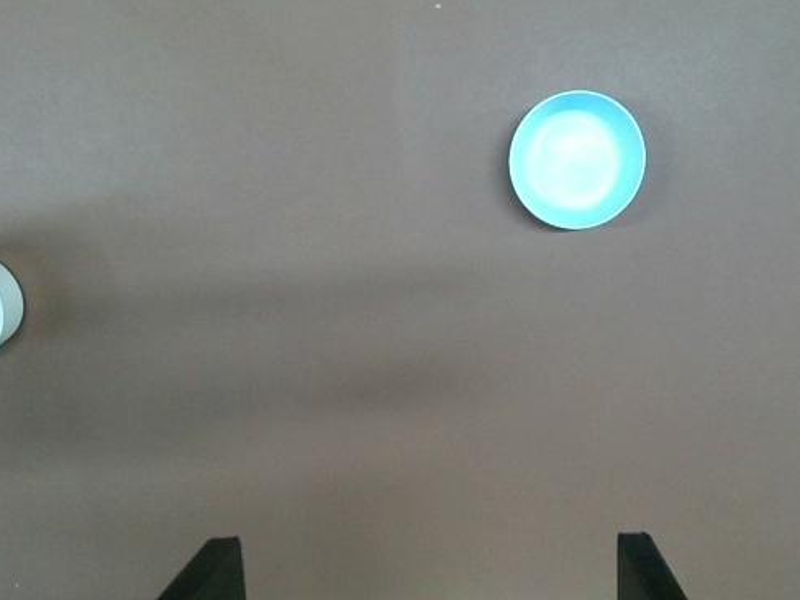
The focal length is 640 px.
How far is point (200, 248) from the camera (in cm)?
64.2
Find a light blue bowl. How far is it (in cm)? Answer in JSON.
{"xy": [576, 154], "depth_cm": 60.0}
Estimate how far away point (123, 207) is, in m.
0.636
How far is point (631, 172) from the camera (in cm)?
58.5
